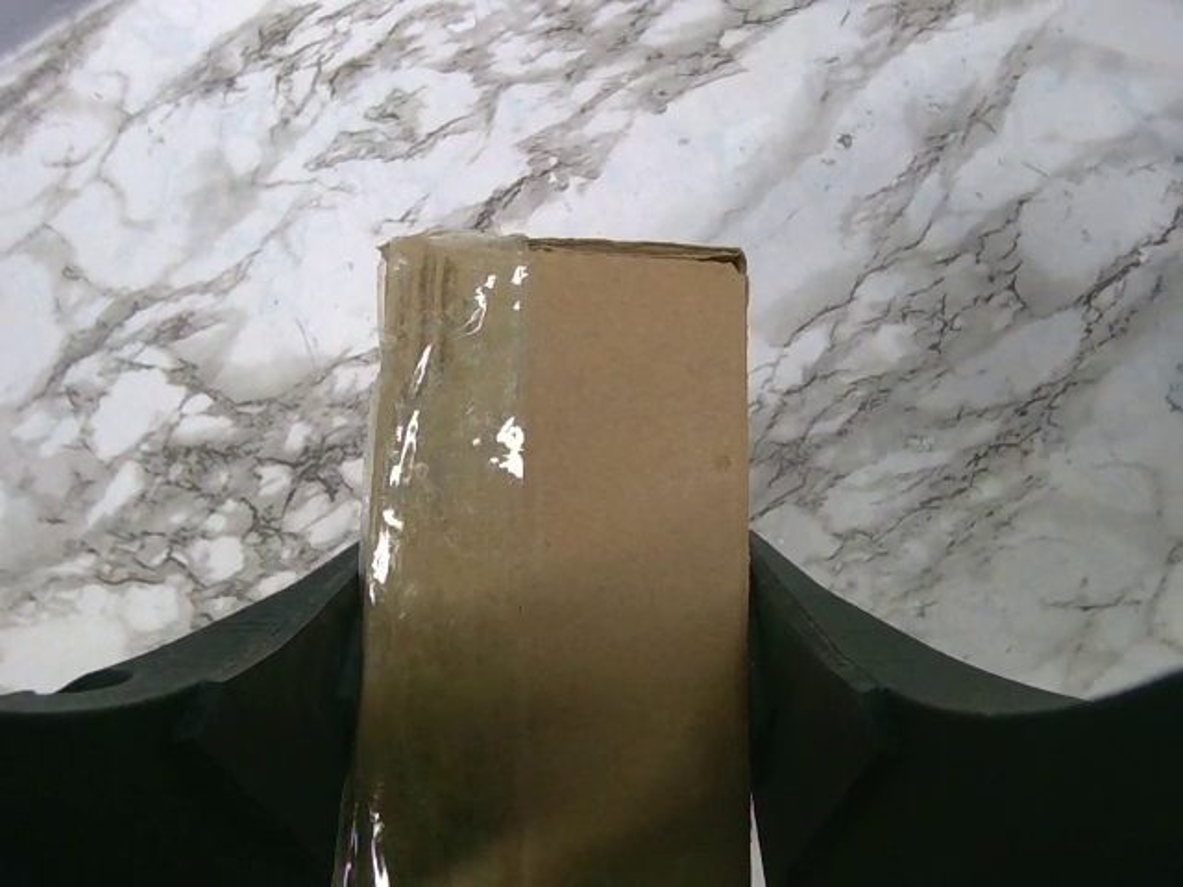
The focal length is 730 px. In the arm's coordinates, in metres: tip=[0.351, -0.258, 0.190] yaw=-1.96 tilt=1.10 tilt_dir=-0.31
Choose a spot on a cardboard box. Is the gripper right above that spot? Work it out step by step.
Cardboard box: pixel (551, 729)
Going straight down, the gripper lands at: (564, 544)
Offset right in the image ≈ 0.005 m
Offset up in the image ≈ -0.031 m
Image right, in the arm's axes = (cos(yaw), sin(yaw)) = (cos(-1.96), sin(-1.96)) = (-0.379, -0.925)
Image up, in the arm's axes = (-sin(yaw), cos(yaw)) = (0.925, -0.379)
Move = offset right × image right + offset up × image up = 0.005 × (-0.379, -0.925) + (-0.031) × (0.925, -0.379) = (-0.031, 0.007) m
Goal = tip + move = (0.351, -0.258) + (-0.031, 0.007) = (0.320, -0.251) m
Length of the move = √((-0.031)² + 0.007²) = 0.032 m
Lined up (within 0.02 m)? 0.032 ≥ 0.02, so no
